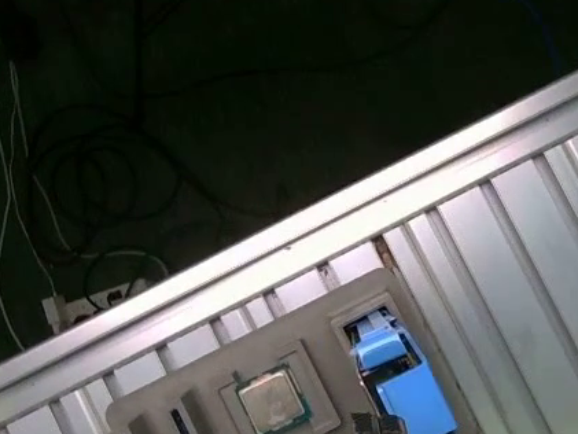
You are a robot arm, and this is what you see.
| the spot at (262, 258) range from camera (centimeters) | 36.1 |
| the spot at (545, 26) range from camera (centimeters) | 114.7 |
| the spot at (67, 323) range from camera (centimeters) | 122.1 |
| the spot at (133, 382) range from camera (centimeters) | 36.3 |
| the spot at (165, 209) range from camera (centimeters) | 122.6 |
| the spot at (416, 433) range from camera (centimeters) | 18.9 |
